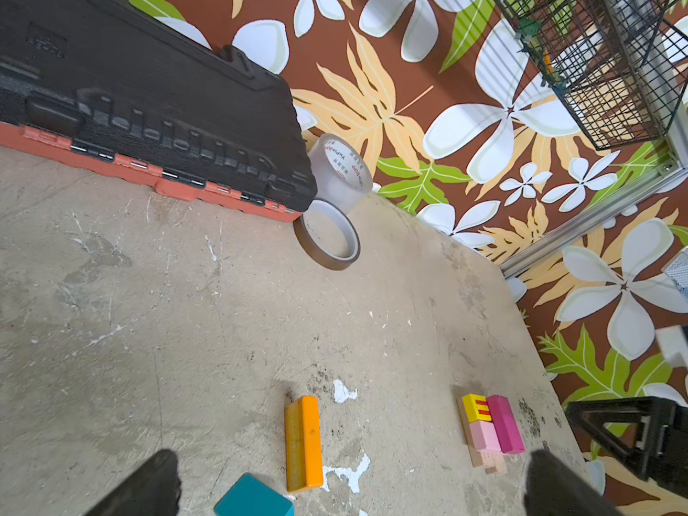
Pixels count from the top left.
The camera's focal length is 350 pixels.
| camera range to point column 404, row 273 | 52.2cm |
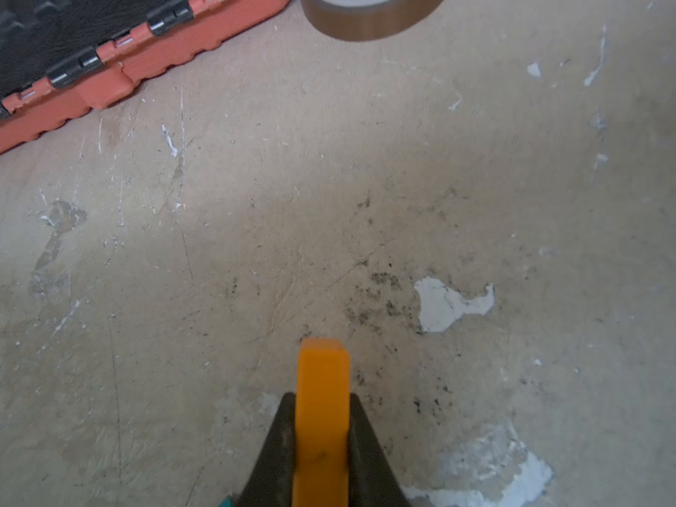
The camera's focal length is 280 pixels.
| camera range to point column 259, row 26 | 17.5cm |
